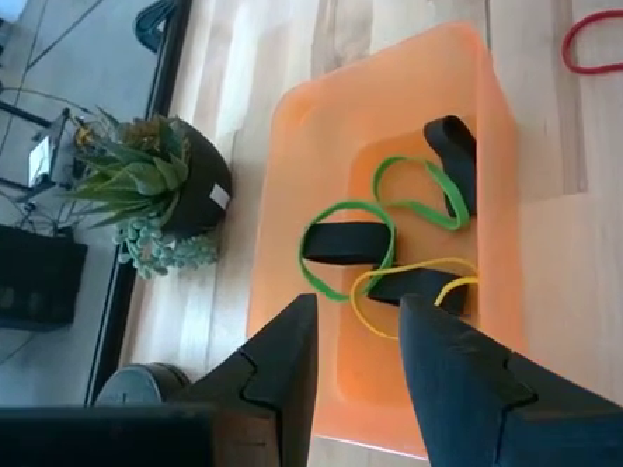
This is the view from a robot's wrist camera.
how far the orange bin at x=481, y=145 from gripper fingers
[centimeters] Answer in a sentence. The orange bin at x=481, y=145 is located 10.3 cm from the end effector's fingertips.
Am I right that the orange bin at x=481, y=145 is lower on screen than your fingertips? No.
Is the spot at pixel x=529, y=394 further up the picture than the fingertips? No.
